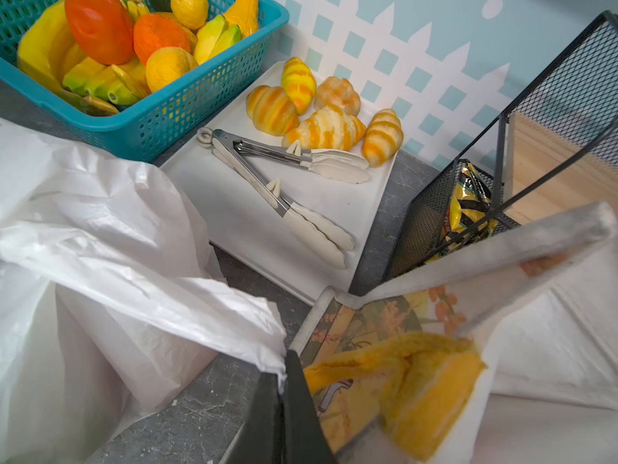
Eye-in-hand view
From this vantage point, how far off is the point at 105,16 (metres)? 0.283 m
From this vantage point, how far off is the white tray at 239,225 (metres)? 0.308 m
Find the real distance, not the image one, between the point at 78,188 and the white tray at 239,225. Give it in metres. 0.209 m
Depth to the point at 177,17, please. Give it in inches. 14.7 in
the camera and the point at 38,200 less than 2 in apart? no
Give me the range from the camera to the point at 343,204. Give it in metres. 0.376 m
